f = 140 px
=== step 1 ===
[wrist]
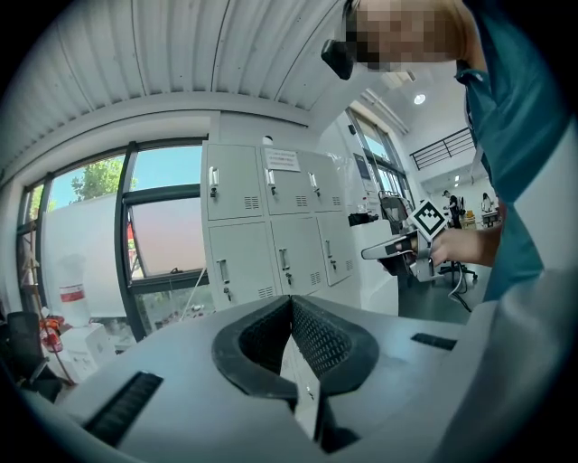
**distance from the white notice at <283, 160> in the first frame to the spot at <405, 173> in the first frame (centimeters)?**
roughly 604 centimetres

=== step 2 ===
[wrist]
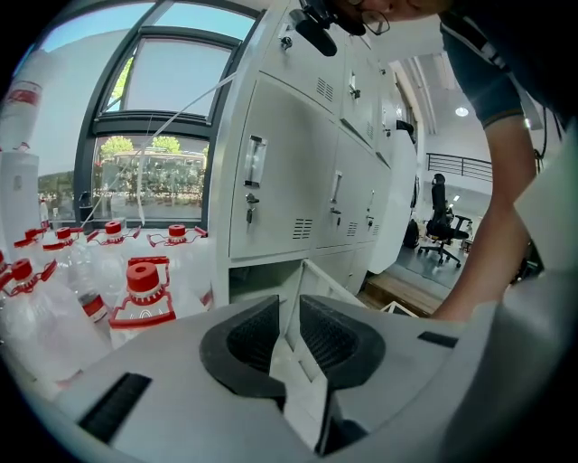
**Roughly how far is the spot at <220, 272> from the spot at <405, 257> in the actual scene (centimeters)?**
roughly 188 centimetres

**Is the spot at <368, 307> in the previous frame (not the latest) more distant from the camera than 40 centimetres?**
yes

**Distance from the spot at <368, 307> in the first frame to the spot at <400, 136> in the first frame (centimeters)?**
roughly 753 centimetres

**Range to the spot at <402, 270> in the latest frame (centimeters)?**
roughly 102 centimetres

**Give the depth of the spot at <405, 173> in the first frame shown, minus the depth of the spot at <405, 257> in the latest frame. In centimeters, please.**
289 centimetres

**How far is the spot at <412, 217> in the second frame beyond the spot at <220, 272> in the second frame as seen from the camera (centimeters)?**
roughly 170 centimetres

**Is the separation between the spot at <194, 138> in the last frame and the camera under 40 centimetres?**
no

